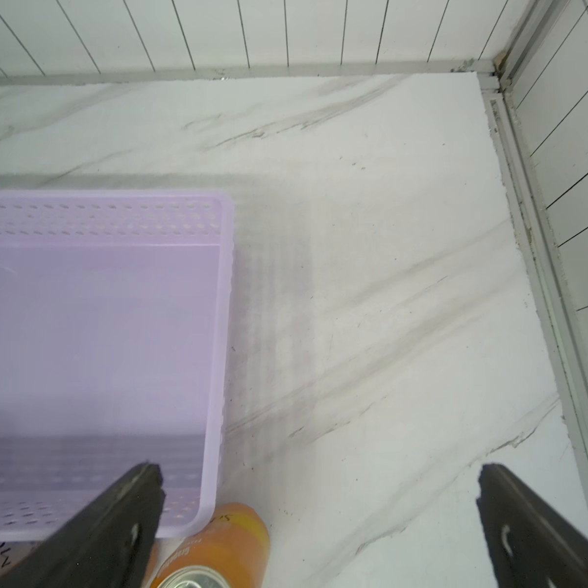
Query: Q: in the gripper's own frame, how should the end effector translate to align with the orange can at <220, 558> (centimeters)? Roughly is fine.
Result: Depth aside, aligning with the orange can at <220, 558> needs a move of 6cm left and 13cm down.
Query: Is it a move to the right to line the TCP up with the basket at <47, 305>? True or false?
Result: False.
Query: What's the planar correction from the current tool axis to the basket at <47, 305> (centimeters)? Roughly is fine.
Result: To center the basket at <47, 305> on the tool axis, the gripper moves 29cm left and 8cm down.
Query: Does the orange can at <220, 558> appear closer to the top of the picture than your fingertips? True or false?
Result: False.
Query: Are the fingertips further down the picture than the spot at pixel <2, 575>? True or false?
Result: False.
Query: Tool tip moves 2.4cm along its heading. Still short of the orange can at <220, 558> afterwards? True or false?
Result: True.
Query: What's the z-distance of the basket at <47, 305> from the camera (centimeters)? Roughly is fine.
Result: Seen from the camera, the basket at <47, 305> lies at a depth of 34cm.
